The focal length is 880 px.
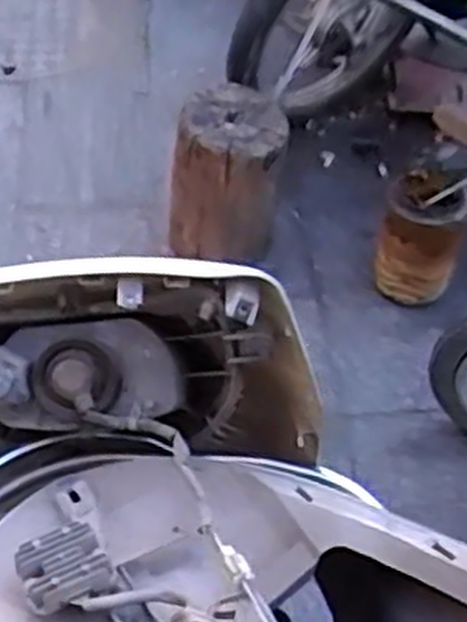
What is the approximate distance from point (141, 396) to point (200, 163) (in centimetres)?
92.1

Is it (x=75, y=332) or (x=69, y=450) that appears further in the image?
(x=69, y=450)

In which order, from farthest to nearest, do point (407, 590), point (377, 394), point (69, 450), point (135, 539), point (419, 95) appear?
point (419, 95) > point (377, 394) > point (69, 450) > point (135, 539) > point (407, 590)

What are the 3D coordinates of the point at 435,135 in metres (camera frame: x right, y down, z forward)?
(0.477, -0.412, 2.141)

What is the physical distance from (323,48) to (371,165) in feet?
0.94

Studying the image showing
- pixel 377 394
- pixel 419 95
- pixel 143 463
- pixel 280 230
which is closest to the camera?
pixel 143 463

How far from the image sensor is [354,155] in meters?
2.11

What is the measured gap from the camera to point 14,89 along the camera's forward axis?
7.507 ft

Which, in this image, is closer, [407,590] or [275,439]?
[407,590]

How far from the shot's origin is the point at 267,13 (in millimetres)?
1795

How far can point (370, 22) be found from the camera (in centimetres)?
198.8

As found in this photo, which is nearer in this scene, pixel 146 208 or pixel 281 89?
pixel 146 208

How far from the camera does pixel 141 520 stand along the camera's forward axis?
2.390 feet

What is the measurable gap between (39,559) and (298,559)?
198 mm

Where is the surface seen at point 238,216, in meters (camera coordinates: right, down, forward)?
(0.009, -0.183, 1.739)

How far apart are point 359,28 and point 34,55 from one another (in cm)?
96.7

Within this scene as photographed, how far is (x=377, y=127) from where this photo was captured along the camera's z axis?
2.15 metres

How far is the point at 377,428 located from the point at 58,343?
0.88 metres

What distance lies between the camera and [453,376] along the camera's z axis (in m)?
1.45

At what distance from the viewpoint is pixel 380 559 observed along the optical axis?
24.56 inches

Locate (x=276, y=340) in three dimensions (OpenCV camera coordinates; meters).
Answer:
(0.035, 0.024, 0.717)

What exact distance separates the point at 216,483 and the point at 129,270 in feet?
0.64

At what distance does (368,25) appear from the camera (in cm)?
201.0
